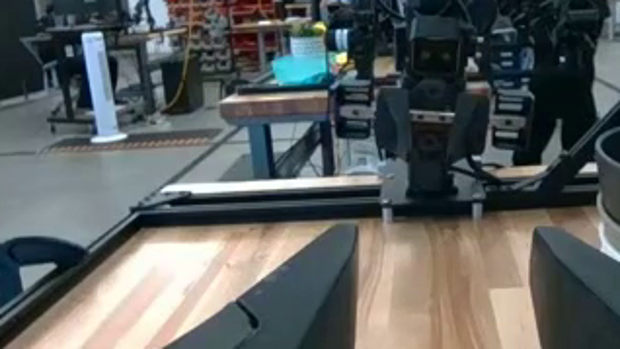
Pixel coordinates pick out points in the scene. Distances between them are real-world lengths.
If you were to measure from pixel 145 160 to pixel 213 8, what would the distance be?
1.598 m

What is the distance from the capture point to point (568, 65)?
172.3cm

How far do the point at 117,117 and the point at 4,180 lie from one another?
4.661 ft

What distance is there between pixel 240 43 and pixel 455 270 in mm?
5432

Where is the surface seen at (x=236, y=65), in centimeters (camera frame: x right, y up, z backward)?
(-64.4, 100.0, -587.3)

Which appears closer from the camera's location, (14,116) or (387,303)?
(387,303)

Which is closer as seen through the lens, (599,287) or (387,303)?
(599,287)

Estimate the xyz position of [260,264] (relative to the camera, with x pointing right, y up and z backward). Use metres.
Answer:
(-0.049, -0.093, -0.674)

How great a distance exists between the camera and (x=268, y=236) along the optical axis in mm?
748

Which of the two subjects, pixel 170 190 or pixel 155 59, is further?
pixel 155 59

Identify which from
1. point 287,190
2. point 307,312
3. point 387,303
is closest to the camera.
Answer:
point 307,312

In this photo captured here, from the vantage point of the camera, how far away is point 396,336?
19.72 inches

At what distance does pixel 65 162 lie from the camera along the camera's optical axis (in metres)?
5.032

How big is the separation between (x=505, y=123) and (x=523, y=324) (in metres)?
0.203

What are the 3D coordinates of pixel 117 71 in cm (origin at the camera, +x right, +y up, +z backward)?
(-166.2, 91.7, -580.3)

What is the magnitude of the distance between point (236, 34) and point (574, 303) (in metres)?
5.808

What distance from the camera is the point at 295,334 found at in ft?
0.226

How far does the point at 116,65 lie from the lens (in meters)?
5.817

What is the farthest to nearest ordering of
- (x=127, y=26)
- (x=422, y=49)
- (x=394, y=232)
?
(x=127, y=26)
(x=394, y=232)
(x=422, y=49)

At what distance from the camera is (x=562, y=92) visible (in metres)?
1.762

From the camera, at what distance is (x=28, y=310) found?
2.007 ft

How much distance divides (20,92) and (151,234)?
18.865 feet

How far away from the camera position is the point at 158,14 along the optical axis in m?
5.831
